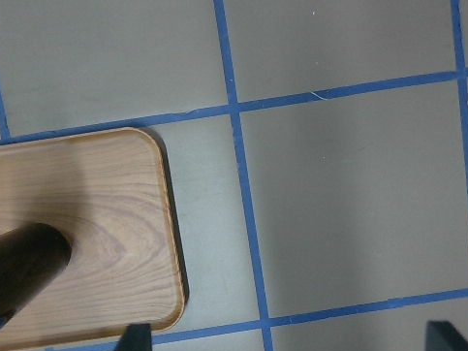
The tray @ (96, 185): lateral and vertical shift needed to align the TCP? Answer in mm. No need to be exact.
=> left: 180 and up: 7
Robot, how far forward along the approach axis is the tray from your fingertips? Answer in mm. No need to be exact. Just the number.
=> 322
